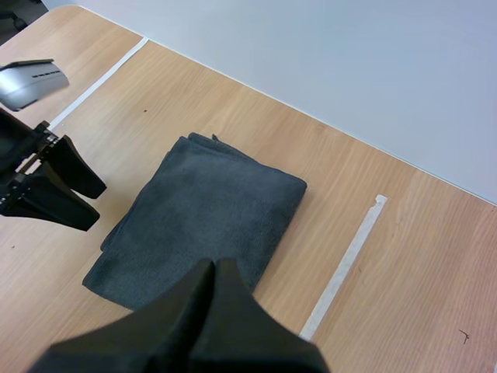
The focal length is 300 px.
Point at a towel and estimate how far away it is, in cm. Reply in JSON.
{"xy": [202, 217], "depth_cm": 34.8}
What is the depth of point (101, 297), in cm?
33.2
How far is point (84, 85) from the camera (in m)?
0.47
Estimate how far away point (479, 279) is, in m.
0.32
